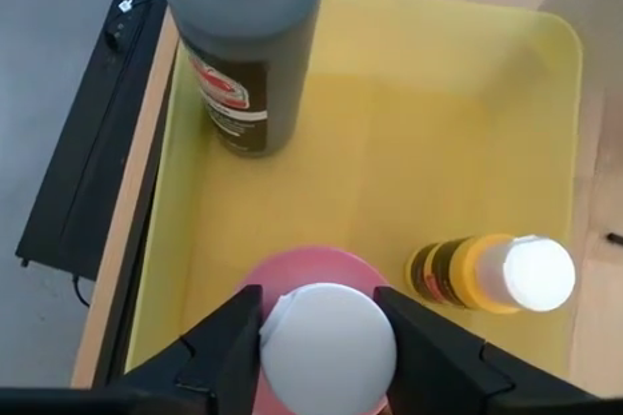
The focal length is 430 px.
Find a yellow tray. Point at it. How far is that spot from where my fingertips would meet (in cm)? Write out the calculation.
Where the fingertips would meet: pixel (316, 305), depth ≈ 11.0 cm
Yellow tray: pixel (427, 158), depth ≈ 25.1 cm
Ahead = object depth - fingertip depth = 25.1 - 11.0 = 14.1 cm
Right of the fingertips ≈ 7.8 cm
Down from the fingertips ≈ -6.1 cm
Straight-line distance = √(ahead² + right² + down²) = √(14.1² + 7.8² + (-6.1)²) = 17.2 cm
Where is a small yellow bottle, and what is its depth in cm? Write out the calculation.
Pixel: (495, 272)
Opposite edges: (490, 235), (490, 311)
Size in the image = 311 - 235 = 76 px
Real size ≈ 2.9 cm
Depth = focal length × real size / size in the image = 430 × 2.9 / 76 = 16.4 cm
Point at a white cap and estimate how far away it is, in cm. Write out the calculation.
Pixel: (327, 332)
Opposite edges: (260, 352), (395, 352)
Size in the image = 395 - 260 = 135 px
Real size ≈ 2.6 cm
Depth = focal length × real size / size in the image = 430 × 2.6 / 135 = 8.3 cm
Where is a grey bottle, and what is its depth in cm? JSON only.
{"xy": [243, 23], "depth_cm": 11.8}
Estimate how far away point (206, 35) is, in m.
0.12
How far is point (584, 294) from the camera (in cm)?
24.7
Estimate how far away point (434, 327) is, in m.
0.08
